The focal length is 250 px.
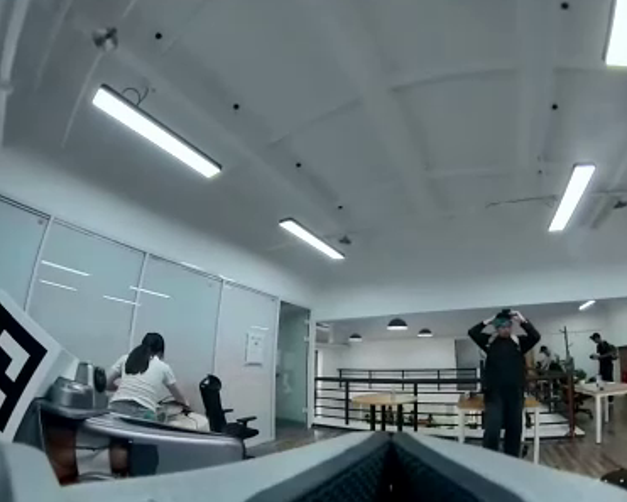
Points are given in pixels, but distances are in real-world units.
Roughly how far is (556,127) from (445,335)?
4596 millimetres

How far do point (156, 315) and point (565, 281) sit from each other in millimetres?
5655

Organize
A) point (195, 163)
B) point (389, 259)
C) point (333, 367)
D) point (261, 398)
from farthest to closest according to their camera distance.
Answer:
point (333, 367), point (389, 259), point (261, 398), point (195, 163)

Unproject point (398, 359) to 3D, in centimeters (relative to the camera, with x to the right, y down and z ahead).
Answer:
(185.5, 246.2, 523.2)

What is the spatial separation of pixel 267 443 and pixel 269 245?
3.15 metres

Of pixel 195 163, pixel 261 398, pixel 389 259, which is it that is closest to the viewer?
pixel 195 163

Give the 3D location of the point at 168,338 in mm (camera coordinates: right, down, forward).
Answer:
(-1748, 934, 2872)

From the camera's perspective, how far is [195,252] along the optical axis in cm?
345.9

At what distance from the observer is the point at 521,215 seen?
319.9 cm

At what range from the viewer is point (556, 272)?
110.78 inches

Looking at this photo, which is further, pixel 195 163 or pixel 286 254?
pixel 286 254

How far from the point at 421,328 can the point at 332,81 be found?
5.01 meters

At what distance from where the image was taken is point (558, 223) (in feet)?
6.61

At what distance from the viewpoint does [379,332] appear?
18.649 feet

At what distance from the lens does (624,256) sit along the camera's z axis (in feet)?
7.13

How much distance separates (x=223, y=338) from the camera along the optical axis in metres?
3.44

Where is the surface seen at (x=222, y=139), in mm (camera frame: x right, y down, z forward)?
(-1096, -1307, 3081)

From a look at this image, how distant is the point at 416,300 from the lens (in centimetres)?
401.6

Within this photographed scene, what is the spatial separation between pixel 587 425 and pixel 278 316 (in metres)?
5.65

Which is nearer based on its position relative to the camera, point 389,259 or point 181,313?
point 181,313

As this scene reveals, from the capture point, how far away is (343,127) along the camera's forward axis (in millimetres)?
2847

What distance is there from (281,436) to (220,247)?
3.10 meters
